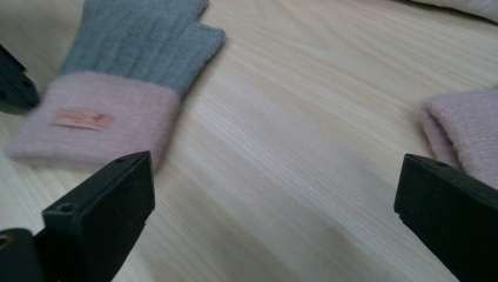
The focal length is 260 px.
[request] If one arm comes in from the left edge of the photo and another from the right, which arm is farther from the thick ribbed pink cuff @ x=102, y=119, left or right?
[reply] Right
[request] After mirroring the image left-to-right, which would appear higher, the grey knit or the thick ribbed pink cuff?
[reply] The grey knit
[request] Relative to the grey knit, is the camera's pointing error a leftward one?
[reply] No
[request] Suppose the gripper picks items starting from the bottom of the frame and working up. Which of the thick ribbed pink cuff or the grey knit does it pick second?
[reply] The grey knit
